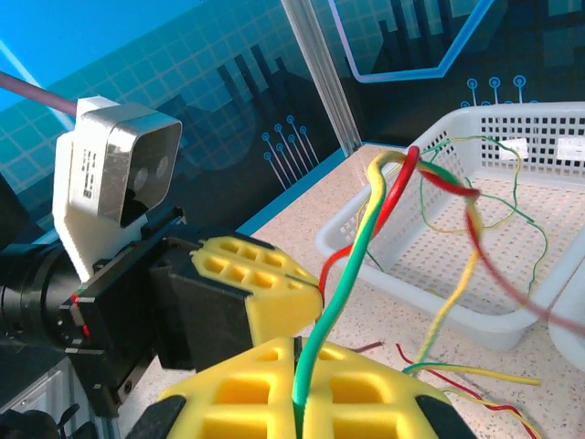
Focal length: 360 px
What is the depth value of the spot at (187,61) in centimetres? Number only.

67.0

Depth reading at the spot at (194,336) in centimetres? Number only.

16.4

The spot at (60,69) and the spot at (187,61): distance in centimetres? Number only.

21.0

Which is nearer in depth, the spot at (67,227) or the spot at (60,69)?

spot at (67,227)

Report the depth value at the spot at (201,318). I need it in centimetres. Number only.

15.9

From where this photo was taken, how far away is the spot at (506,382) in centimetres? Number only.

33.4

